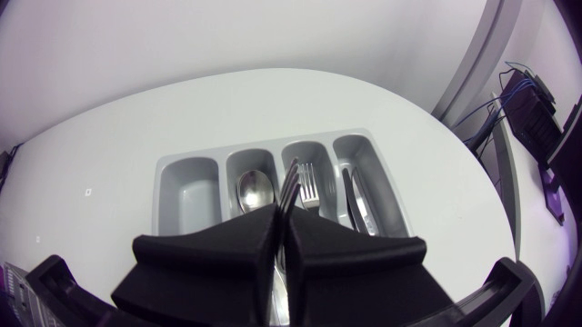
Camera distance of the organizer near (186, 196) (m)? 0.263
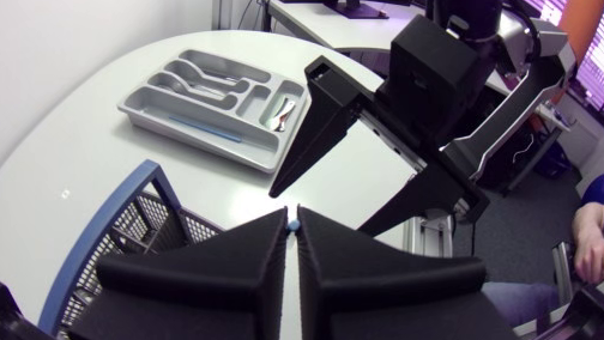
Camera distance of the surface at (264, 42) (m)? 0.838
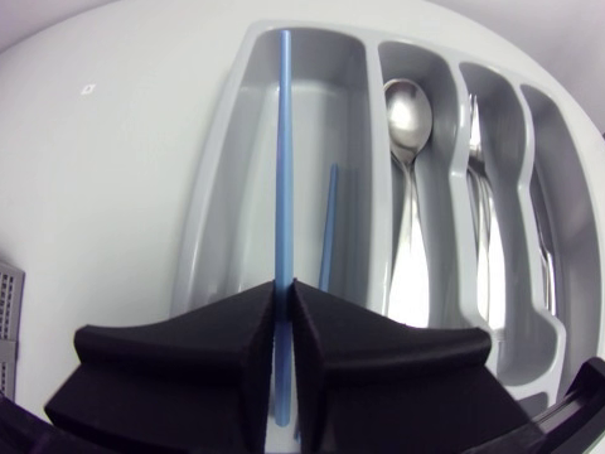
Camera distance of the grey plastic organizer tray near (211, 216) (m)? 0.130
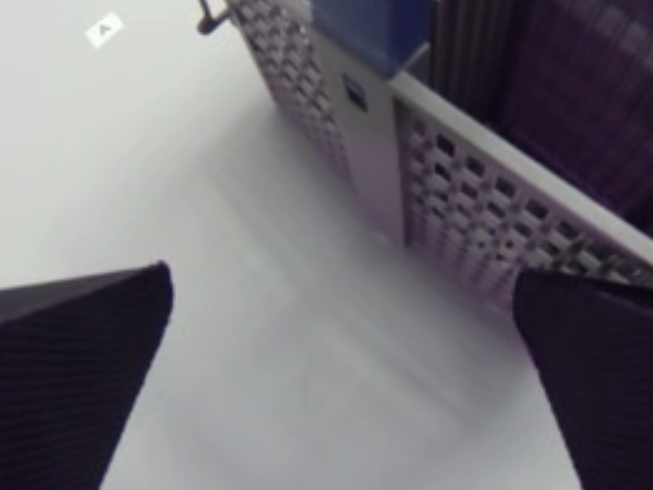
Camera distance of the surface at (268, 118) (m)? 0.221
